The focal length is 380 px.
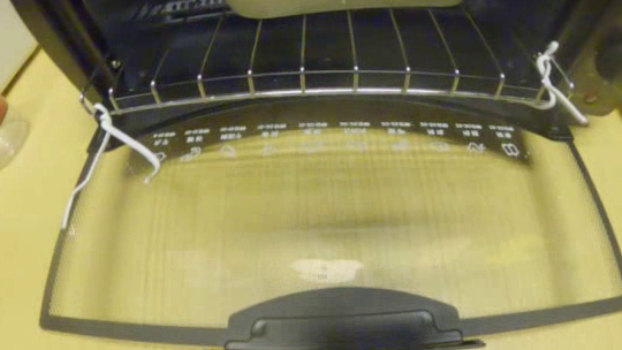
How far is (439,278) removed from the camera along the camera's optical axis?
164 millimetres

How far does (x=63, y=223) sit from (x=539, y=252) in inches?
11.08

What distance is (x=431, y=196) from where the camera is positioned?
0.618ft

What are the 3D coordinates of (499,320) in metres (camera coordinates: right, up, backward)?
(0.090, -0.076, -0.146)

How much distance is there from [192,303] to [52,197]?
0.14 m

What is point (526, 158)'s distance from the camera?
0.655 ft

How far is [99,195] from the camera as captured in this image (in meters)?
0.20

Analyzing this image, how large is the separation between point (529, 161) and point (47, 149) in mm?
341

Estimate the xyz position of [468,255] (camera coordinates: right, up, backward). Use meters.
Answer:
(0.079, -0.044, -0.169)

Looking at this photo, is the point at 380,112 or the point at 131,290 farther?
the point at 380,112

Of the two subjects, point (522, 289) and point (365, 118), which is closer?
point (522, 289)

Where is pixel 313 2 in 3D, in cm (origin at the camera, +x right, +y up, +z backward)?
(0.0, 11.2, -18.9)

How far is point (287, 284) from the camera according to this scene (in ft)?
0.55

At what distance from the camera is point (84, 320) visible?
16.0 centimetres

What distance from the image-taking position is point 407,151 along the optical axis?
0.672ft

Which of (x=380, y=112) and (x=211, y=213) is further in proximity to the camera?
(x=380, y=112)

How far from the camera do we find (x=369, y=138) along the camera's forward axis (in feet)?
0.69

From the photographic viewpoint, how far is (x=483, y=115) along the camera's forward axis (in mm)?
186

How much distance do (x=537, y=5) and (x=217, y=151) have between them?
0.21m

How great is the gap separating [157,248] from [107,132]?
7.5 cm

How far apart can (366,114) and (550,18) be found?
0.424 feet
